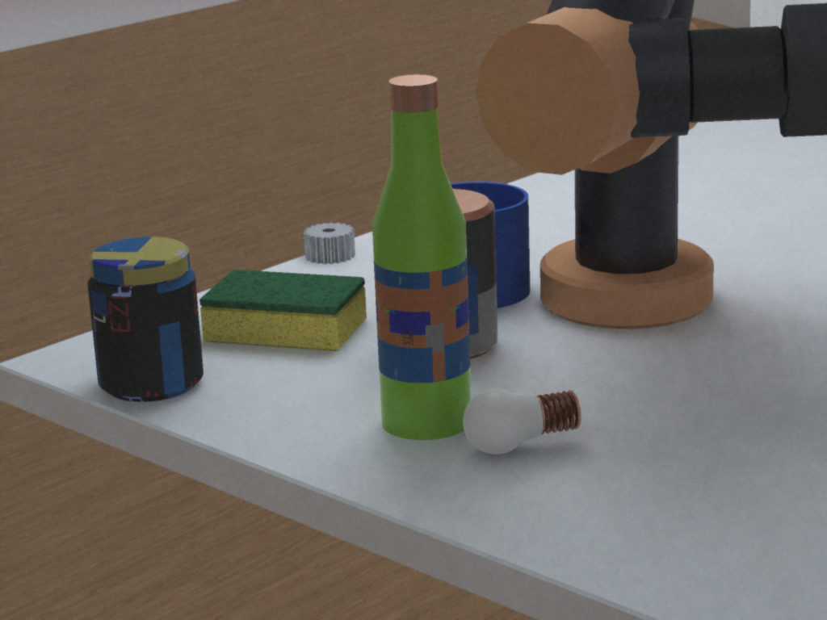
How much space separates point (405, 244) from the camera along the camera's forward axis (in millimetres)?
1151

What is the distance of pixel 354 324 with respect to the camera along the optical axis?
4.534 feet

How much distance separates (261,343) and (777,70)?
0.427 m

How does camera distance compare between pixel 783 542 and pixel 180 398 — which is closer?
pixel 783 542

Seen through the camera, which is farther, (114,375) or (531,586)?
(114,375)

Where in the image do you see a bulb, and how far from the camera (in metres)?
[517, 418], 1.151 metres

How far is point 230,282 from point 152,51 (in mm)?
5039

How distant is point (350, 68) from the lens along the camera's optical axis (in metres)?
5.935

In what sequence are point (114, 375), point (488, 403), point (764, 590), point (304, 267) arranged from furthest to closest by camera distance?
point (304, 267) → point (114, 375) → point (488, 403) → point (764, 590)

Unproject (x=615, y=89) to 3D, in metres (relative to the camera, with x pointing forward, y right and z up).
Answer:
(1.172, 0.128, 0.140)

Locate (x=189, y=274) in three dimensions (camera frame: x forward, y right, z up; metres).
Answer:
(1.272, -0.155, 0.025)

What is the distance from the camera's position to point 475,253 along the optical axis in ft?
4.257

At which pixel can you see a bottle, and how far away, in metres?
(420, 276), 1.157 metres

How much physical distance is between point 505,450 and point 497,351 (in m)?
0.190

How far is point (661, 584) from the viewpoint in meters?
1.003

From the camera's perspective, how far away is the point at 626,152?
1.327 m

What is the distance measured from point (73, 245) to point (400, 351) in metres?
3.203

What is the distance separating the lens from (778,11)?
198.8 centimetres

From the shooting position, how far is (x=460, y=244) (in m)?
1.166
